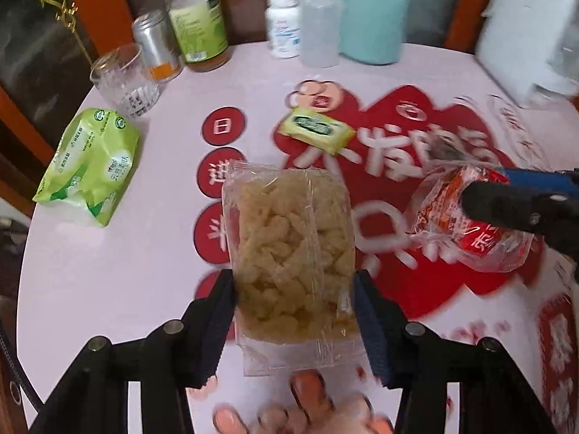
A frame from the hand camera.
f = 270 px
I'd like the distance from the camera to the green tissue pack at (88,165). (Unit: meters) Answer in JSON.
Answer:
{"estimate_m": 0.240}
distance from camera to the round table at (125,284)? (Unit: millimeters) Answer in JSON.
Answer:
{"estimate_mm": 222}
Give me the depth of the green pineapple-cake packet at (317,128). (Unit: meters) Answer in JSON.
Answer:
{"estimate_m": 0.274}
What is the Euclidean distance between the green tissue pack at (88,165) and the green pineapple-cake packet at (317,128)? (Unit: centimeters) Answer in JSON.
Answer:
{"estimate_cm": 26.1}
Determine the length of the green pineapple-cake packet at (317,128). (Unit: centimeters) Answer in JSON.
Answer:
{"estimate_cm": 7.3}
